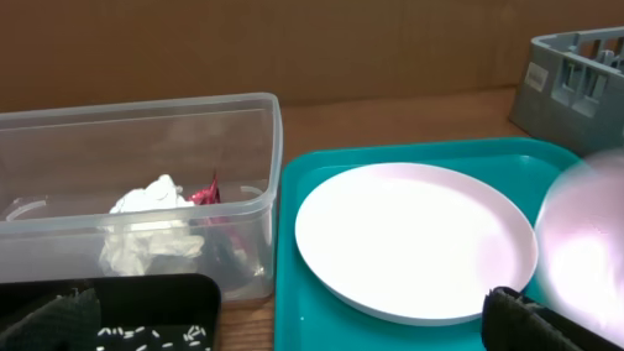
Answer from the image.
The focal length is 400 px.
<question>Which is closer to the camera if you compare the surface at (601, 109) and the surface at (455, 346)?</question>
<answer>the surface at (455, 346)</answer>
<question>What distance is there between the surface at (507, 169) and the surface at (426, 336)? I need it in mm.</question>
<answer>233 mm</answer>
<question>Can you tell how far the surface at (604, 26) is from the camera? I need it in mm.</question>
<answer>586 mm</answer>
